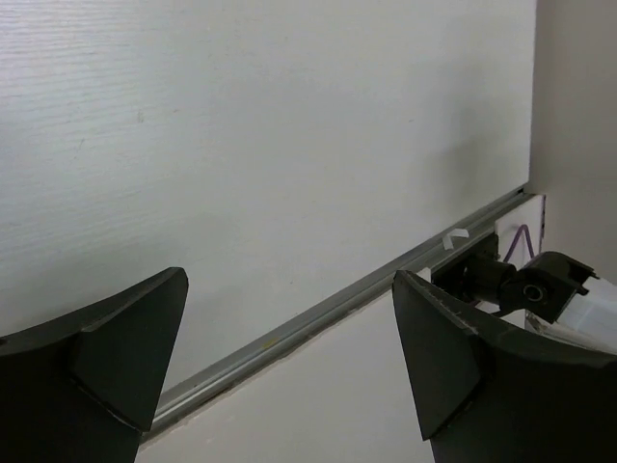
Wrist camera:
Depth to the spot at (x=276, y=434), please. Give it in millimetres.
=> About 371 mm
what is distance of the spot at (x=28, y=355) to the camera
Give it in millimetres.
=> About 66 mm
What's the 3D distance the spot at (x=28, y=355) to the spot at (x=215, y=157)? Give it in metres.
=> About 0.233 m
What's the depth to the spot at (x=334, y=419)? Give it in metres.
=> About 0.427 m
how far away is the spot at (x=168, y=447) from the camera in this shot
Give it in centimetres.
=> About 29.6 cm
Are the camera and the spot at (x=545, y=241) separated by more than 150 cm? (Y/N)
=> N
